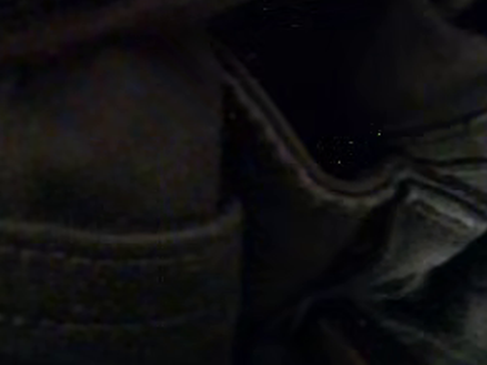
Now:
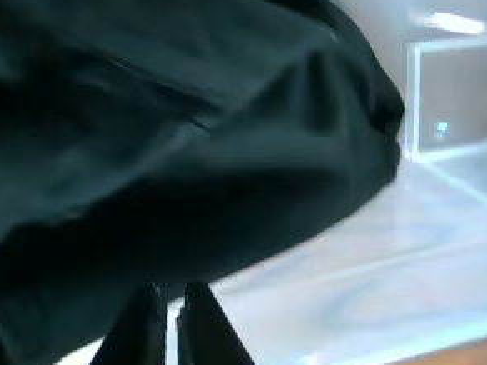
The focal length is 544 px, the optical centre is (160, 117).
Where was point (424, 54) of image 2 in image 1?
out of view
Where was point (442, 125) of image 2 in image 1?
out of view
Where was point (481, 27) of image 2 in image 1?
out of view
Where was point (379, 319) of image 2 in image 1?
out of view
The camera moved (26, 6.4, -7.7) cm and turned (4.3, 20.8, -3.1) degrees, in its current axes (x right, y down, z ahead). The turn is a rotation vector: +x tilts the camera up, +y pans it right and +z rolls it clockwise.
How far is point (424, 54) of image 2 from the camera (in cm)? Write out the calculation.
Same point in image 1: out of view, so can't triangulate
Depth by eye ≈ 31.4 cm
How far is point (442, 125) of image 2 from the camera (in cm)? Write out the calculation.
Same point in image 1: out of view, so can't triangulate
Depth by eye ≈ 32.8 cm
